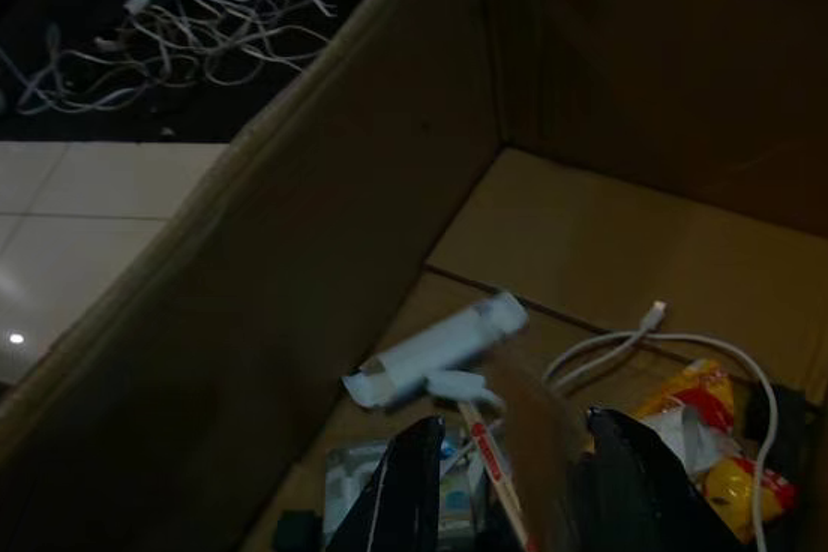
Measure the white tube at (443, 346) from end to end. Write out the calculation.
Real size ~ 12.1 cm
Edge pixels: (352, 396), (521, 305)
Size in the image = sqrt((521 - 352)**2 + (396 - 305)**2) = 192 px
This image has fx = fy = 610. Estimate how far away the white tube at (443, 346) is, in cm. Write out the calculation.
Distance from the camera = focal length * real size / size in the image = 610 * 12.1 / 192 = 38.4 cm
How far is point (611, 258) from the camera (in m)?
0.418
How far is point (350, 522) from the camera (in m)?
0.081
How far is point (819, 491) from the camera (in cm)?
30.4
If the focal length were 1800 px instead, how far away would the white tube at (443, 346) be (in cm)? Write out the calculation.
Distance from the camera = focal length * real size / size in the image = 1800 * 12.1 / 192 = 113.4 cm
